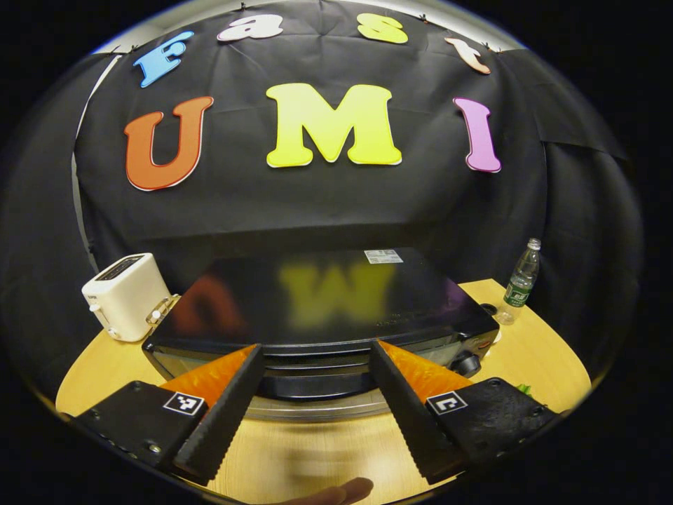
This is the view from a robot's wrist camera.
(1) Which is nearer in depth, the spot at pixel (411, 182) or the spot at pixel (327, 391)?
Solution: The spot at pixel (327, 391)
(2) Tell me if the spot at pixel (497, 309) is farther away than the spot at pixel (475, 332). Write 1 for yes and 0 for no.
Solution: 1
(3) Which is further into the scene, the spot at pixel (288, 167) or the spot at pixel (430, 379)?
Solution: The spot at pixel (288, 167)
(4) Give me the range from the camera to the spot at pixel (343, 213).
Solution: ~517mm
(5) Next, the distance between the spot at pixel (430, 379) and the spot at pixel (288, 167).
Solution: ~499mm
